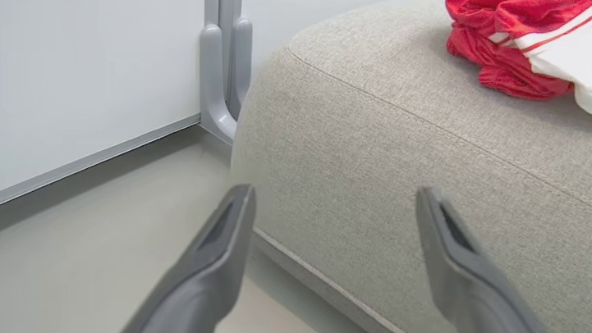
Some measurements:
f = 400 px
<question>Need depth of the point at [559, 134] from the camera.</question>
<answer>315 mm</answer>
<question>What's the depth to the point at [320, 3]?</question>
<answer>852 mm</answer>
<question>Can you tell how far the point at [276, 206] is from the camera?</question>
<answer>448 mm</answer>
<question>If you measured from the camera, how much farther would the point at [20, 155] be than the point at [457, 19]?</question>
<answer>167 mm</answer>
<question>What is the distance between the point at [179, 280] and the point at [20, 155], measured point to point?</question>
<answer>556 mm</answer>
<question>Give me the range from the camera to the point at [179, 280].</question>
<answer>76 mm</answer>
<question>How far would I have to move to get from the point at [320, 3] to the point at [457, 19] in a straight line?</question>
<answer>547 mm</answer>
